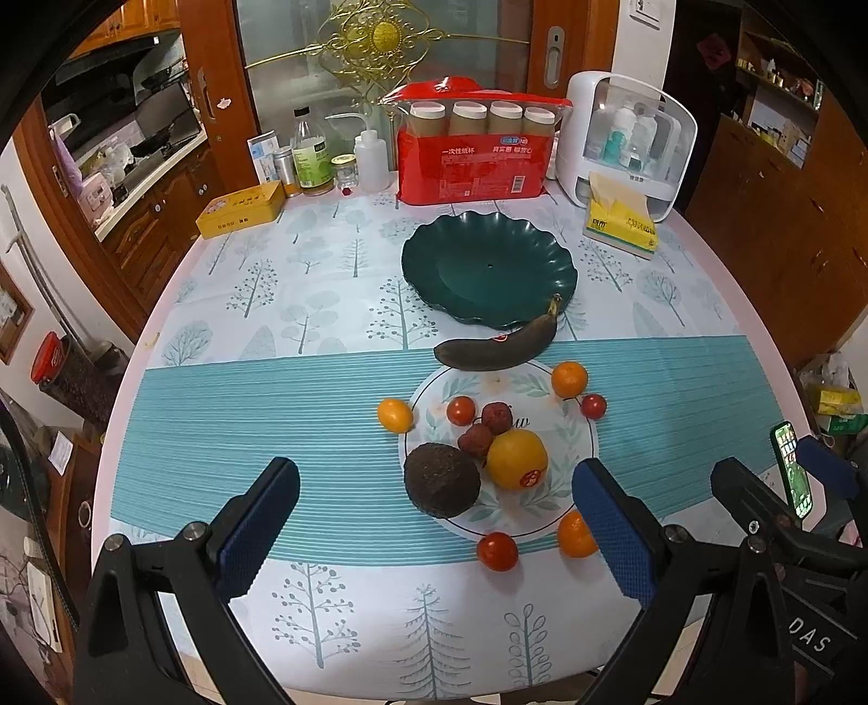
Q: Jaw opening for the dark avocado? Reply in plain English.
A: Something like 6.1 cm.
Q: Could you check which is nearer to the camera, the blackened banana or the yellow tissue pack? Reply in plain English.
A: That would be the blackened banana.
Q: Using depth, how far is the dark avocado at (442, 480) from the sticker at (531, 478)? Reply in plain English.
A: My estimate is 7.8 cm.
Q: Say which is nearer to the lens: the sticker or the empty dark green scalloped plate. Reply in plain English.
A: That's the sticker.
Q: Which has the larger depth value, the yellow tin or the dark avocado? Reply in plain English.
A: The yellow tin is further away.
